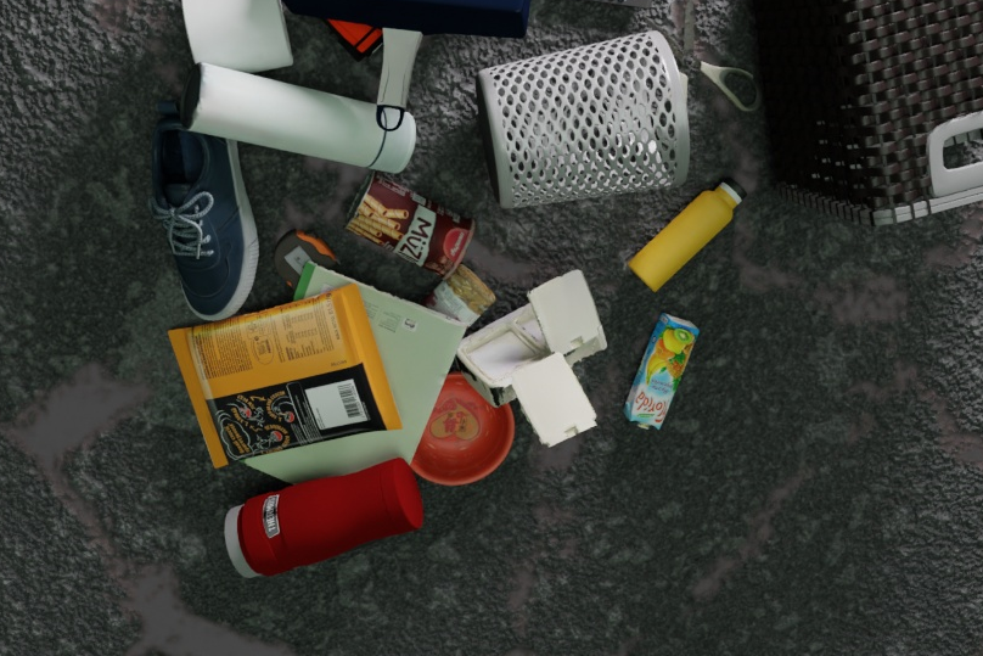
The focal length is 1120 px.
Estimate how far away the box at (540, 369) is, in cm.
112.1
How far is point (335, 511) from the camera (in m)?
1.149
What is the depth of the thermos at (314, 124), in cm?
110.0
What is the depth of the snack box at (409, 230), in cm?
116.5
